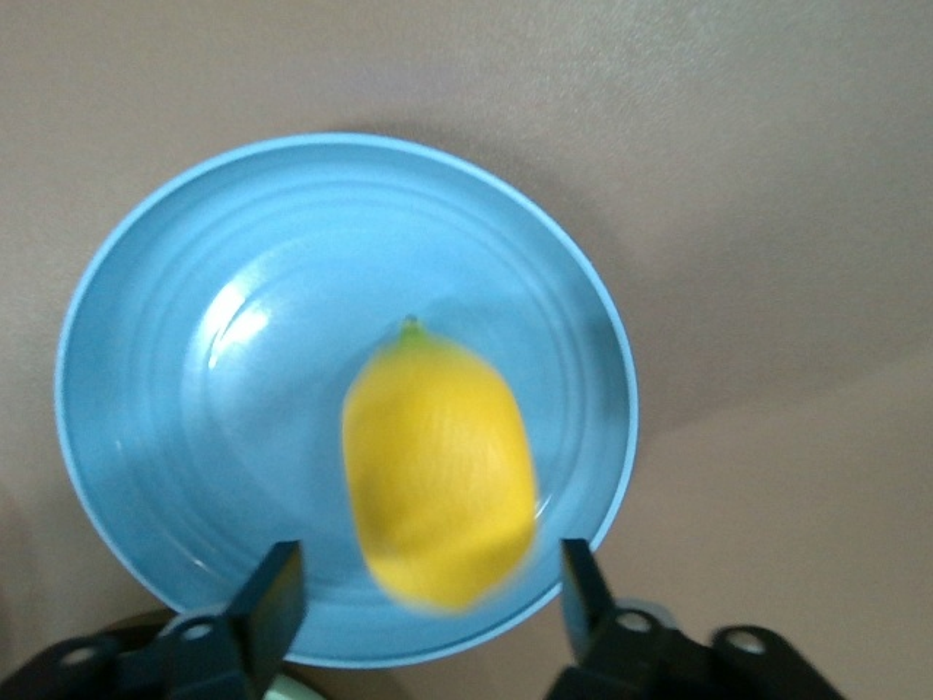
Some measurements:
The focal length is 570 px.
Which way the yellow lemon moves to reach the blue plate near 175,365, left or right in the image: left.
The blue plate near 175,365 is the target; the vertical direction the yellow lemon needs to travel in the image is up.
